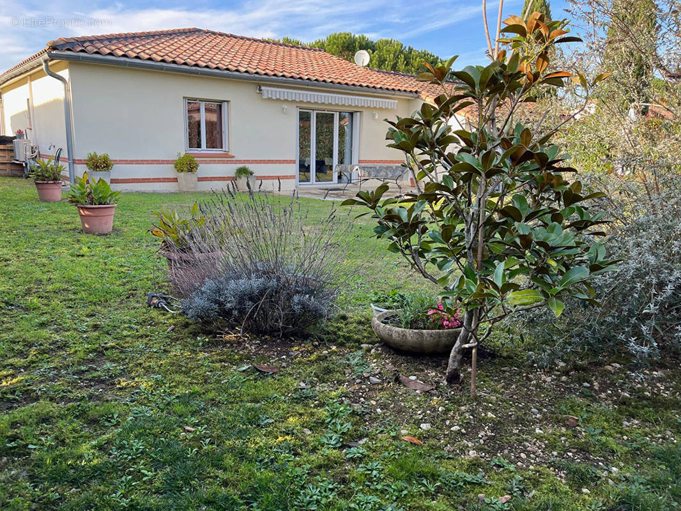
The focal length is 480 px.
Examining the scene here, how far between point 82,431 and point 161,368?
0.77 metres

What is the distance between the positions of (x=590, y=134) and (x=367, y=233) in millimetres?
3954

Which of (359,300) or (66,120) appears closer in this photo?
(359,300)

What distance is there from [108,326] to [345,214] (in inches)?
243

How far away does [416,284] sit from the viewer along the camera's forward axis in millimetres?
5395

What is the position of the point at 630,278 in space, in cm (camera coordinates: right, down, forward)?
(193, 15, 319)

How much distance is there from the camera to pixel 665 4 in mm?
4281

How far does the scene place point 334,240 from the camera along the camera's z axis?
4.21 meters

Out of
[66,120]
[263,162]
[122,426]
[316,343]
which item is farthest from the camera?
[263,162]

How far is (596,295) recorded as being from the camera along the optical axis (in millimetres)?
3311

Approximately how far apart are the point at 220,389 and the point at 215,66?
40.8 feet

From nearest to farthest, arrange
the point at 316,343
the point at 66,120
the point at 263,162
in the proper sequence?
the point at 316,343 → the point at 66,120 → the point at 263,162

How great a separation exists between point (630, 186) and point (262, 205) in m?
2.97

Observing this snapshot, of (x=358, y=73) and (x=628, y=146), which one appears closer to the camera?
(x=628, y=146)

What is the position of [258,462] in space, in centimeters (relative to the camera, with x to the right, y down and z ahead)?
(-39, 99, 231)

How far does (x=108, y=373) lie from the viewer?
124 inches

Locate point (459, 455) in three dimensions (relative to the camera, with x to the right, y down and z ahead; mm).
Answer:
(600, 1006, 2420)

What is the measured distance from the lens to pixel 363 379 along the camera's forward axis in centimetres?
319

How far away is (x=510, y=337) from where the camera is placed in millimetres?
3672

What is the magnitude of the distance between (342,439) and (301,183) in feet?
48.6

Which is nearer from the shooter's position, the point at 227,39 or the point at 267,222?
the point at 267,222

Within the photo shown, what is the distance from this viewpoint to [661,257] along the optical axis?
3.24m

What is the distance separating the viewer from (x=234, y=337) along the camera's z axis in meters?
3.76
